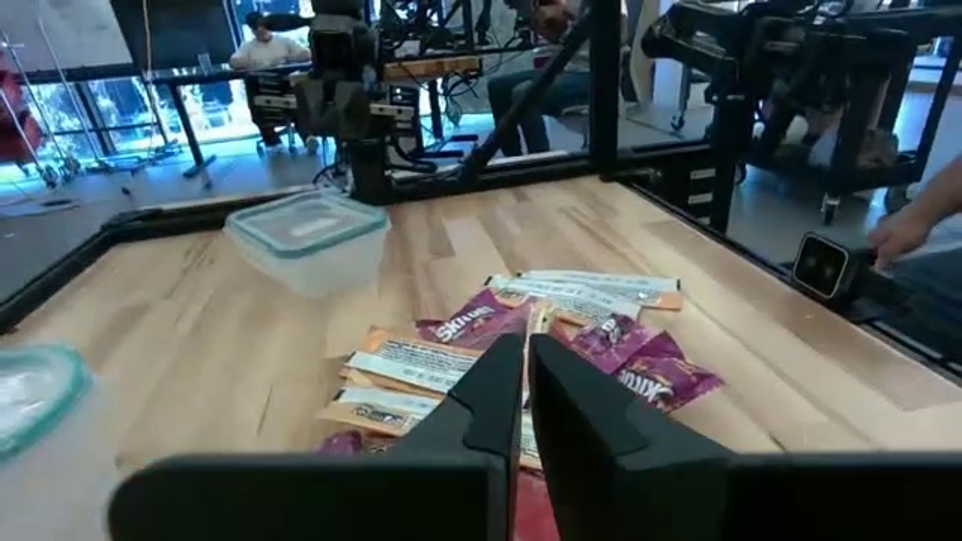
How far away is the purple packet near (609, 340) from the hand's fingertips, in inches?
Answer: It measures 9.7 inches.
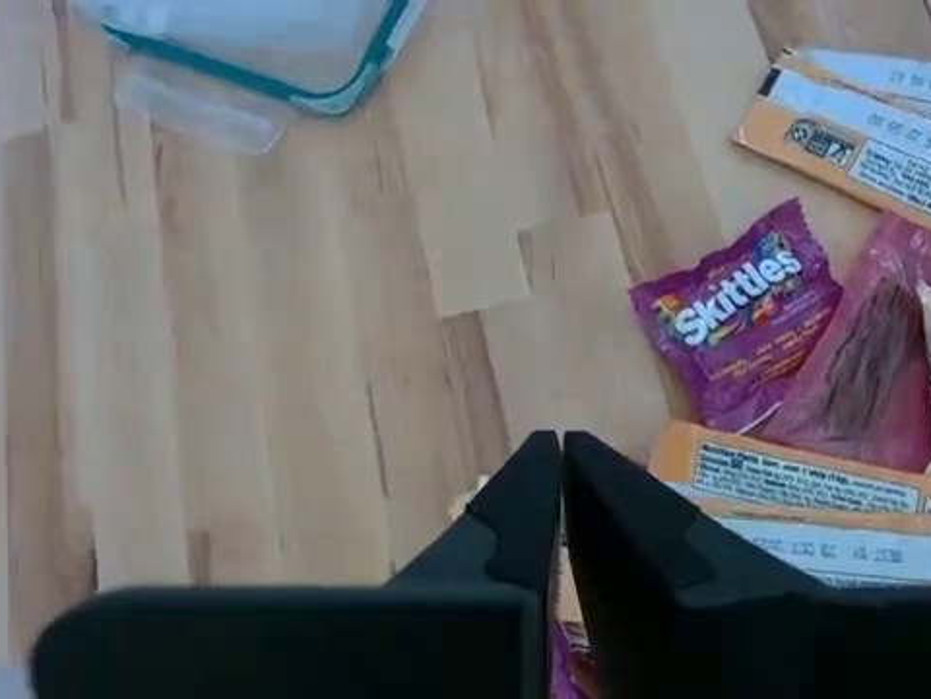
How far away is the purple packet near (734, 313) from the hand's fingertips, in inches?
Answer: It measures 6.6 inches.
